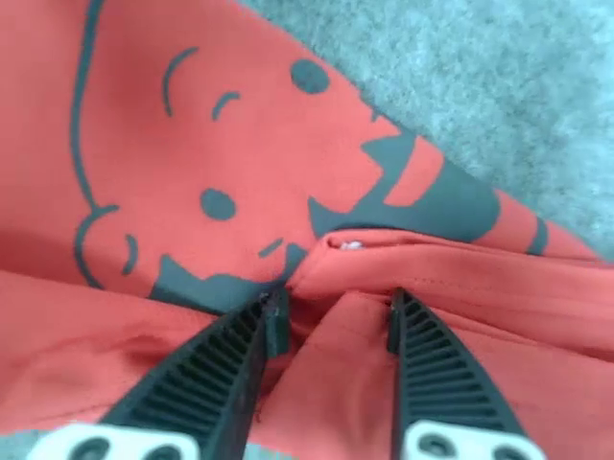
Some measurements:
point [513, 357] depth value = 5in
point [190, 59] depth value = 4in
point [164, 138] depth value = 4in
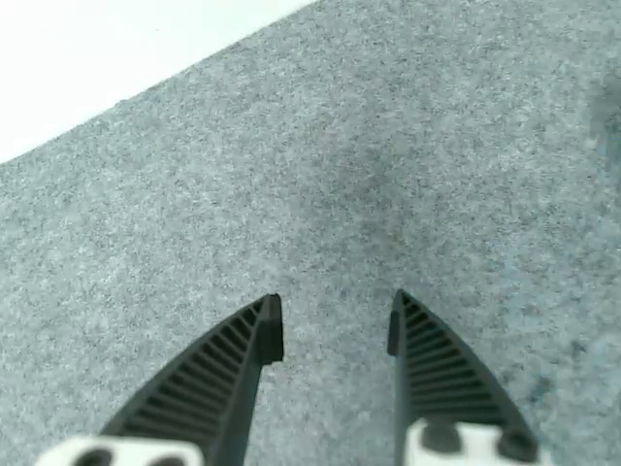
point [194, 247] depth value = 11in
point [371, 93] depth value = 11in
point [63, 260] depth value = 12in
